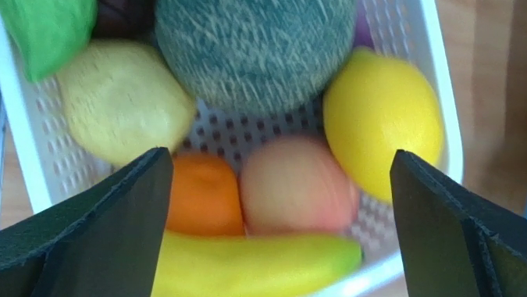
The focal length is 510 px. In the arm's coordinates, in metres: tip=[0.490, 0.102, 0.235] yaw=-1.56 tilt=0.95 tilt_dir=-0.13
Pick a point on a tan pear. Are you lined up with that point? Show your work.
Tan pear: at (123, 101)
Where the gripper would land, going straight down: (223, 144)
Error right in the picture ≈ -0.060 m
Error up in the picture ≈ 0.025 m
Picture right, in the arm's axes = (cos(yaw), sin(yaw)) = (cos(-1.56), sin(-1.56)) = (0.011, -1.000)
Picture up, in the arm's axes = (-sin(yaw), cos(yaw)) = (1.000, 0.011)
Move = error right * picture right + error up * picture up = -0.060 * (0.011, -1.000) + 0.025 * (1.000, 0.011) = (0.024, 0.060) m
New position = tip + move = (0.490, 0.102) + (0.024, 0.060) = (0.514, 0.162) m
Length of the move = sqrt(0.024^2 + 0.060^2) = 0.065 m
Lined up (within 0.02 m)? 0.065 >= 0.02, so no
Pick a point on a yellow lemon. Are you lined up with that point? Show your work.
Yellow lemon: at (382, 119)
Where the gripper would land, going straight down: (223, 144)
Error right in the picture ≈ 0.077 m
Error up in the picture ≈ 0.017 m
Picture right, in the arm's axes = (cos(yaw), sin(yaw)) = (cos(-1.56), sin(-1.56)) = (0.011, -1.000)
Picture up, in the arm's axes = (-sin(yaw), cos(yaw)) = (1.000, 0.011)
Move = error right * picture right + error up * picture up = 0.077 * (0.011, -1.000) + 0.017 * (1.000, 0.011) = (0.018, -0.077) m
New position = tip + move = (0.490, 0.102) + (0.018, -0.077) = (0.508, 0.025) m
Length of the move = sqrt(0.018^2 + (-0.077)^2) = 0.079 m
Lined up (within 0.02 m)? 0.079 >= 0.02, so no
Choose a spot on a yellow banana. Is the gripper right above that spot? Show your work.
Yellow banana: at (252, 271)
Where the gripper would land, going straight down: (223, 144)
Error right in the picture ≈ 0.007 m
Error up in the picture ≈ -0.060 m
Picture right, in the arm's axes = (cos(yaw), sin(yaw)) = (cos(-1.56), sin(-1.56)) = (0.011, -1.000)
Picture up, in the arm's axes = (-sin(yaw), cos(yaw)) = (1.000, 0.011)
Move = error right * picture right + error up * picture up = 0.007 * (0.011, -1.000) + (-0.060) * (1.000, 0.011) = (-0.060, -0.008) m
New position = tip + move = (0.490, 0.102) + (-0.060, -0.008) = (0.430, 0.094) m
Length of the move = sqrt((-0.060)^2 + (-0.008)^2) = 0.061 m
Lined up (within 0.02 m)? 0.061 >= 0.02, so no
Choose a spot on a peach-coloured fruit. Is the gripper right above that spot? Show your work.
Peach-coloured fruit: at (297, 184)
Where the gripper would land, going straight down: (223, 144)
Error right in the picture ≈ 0.036 m
Error up in the picture ≈ -0.019 m
Picture right, in the arm's axes = (cos(yaw), sin(yaw)) = (cos(-1.56), sin(-1.56)) = (0.011, -1.000)
Picture up, in the arm's axes = (-sin(yaw), cos(yaw)) = (1.000, 0.011)
Move = error right * picture right + error up * picture up = 0.036 * (0.011, -1.000) + (-0.019) * (1.000, 0.011) = (-0.019, -0.036) m
New position = tip + move = (0.490, 0.102) + (-0.019, -0.036) = (0.471, 0.066) m
Length of the move = sqrt((-0.019)^2 + (-0.036)^2) = 0.041 m
Lined up (within 0.02 m)? 0.041 >= 0.02, so no
